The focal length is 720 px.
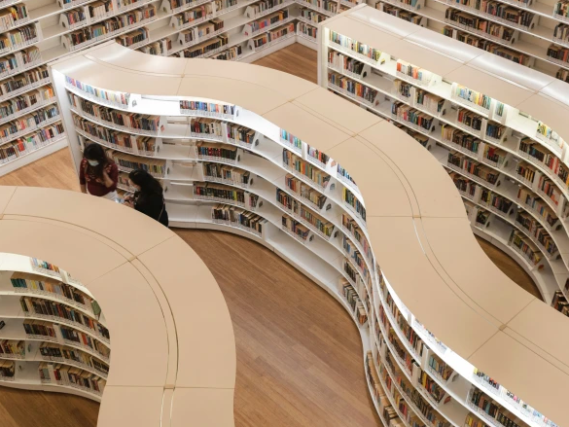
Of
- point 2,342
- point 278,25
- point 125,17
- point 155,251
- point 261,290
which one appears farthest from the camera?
point 278,25

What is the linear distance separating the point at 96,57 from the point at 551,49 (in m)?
5.83

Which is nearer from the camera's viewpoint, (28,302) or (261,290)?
(28,302)

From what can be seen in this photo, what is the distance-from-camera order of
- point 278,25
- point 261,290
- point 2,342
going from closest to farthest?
point 2,342, point 261,290, point 278,25

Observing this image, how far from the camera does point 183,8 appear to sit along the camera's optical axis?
1094 centimetres

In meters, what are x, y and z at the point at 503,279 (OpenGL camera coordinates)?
(1.73, -0.52, -5.63)

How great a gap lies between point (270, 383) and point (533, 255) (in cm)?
332

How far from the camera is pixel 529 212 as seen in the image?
7936mm

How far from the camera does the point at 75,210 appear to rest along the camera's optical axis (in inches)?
248

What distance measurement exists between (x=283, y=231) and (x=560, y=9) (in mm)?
4501

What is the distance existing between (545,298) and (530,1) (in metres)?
4.05

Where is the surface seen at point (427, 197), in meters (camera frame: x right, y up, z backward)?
(1.27, 0.14, -6.36)

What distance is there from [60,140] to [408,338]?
6.53 meters

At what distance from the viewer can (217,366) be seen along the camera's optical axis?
16.5ft

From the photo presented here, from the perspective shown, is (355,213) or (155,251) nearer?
(155,251)

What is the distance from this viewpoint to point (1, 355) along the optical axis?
23.1ft

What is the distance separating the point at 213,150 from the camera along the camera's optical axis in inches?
325

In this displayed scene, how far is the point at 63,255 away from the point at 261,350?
2511 mm

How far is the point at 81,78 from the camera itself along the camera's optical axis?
8.00 metres

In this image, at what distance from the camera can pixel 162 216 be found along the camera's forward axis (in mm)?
7333

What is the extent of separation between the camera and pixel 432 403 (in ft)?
19.3

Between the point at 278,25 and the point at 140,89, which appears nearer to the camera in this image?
the point at 140,89

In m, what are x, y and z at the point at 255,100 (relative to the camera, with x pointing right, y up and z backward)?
(-0.31, 1.20, -7.62)
